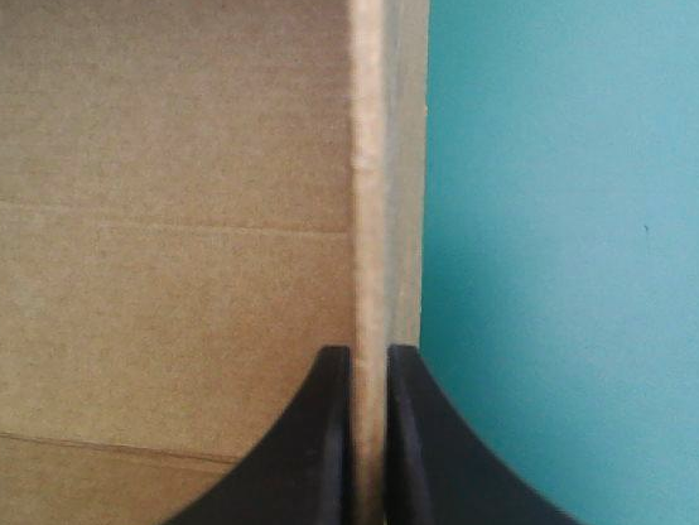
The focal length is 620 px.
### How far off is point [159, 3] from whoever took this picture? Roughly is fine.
17 cm

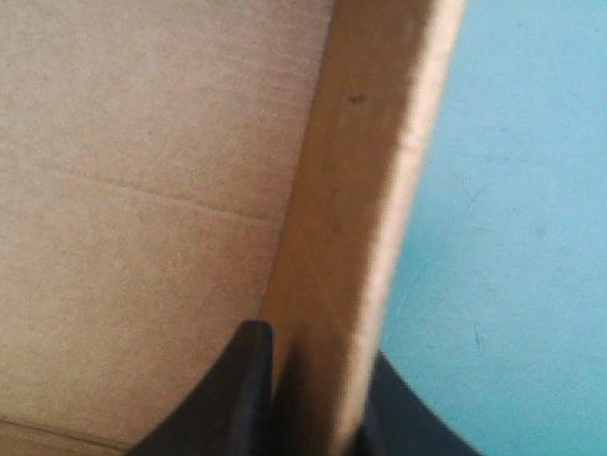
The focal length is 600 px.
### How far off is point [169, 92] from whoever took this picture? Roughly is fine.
17 cm

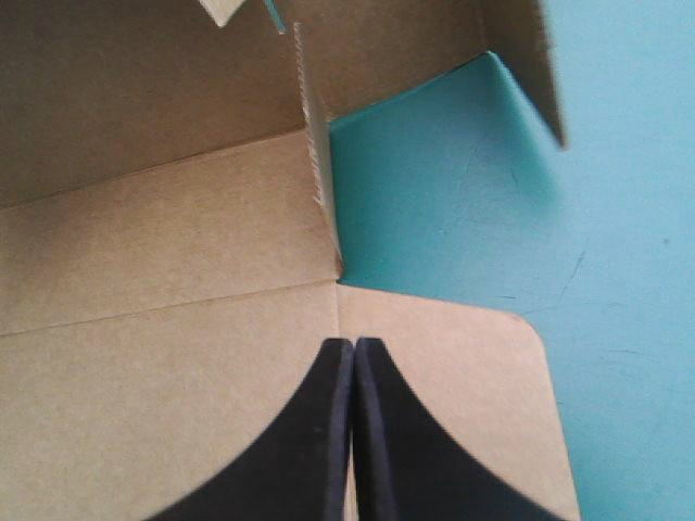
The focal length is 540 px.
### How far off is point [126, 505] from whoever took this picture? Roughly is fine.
28 cm

